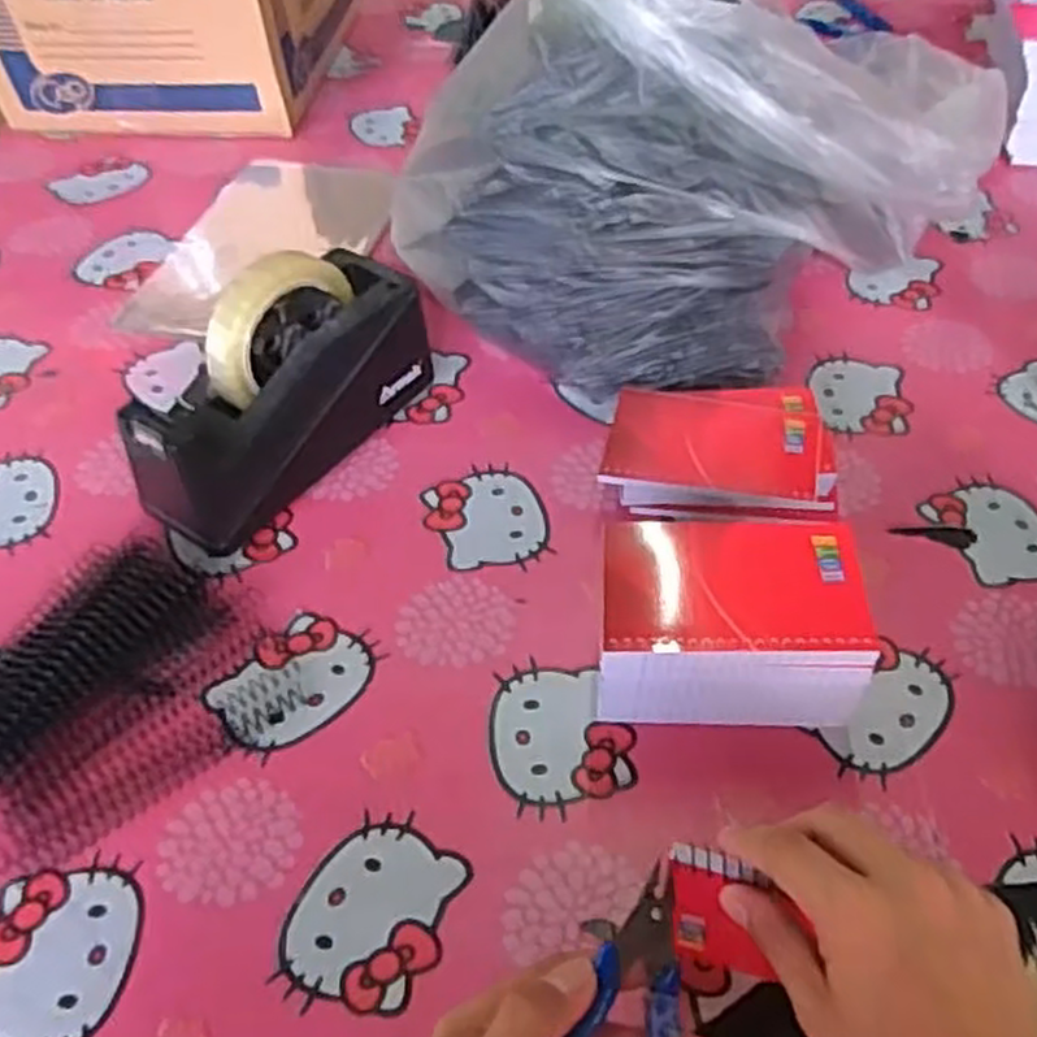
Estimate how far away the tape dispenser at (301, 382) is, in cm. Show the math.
Opposite edges: (143, 509), (413, 282)
Real span ≈ 22.3 cm
Span in the image = sqrt((413 - 143)^2 + (509 - 282)^2) = 353 px
Focal length ≈ 990 px
Distance from the camera = focal length * real span / span in the image = 990 * 22.3 / 353 = 62.5 cm
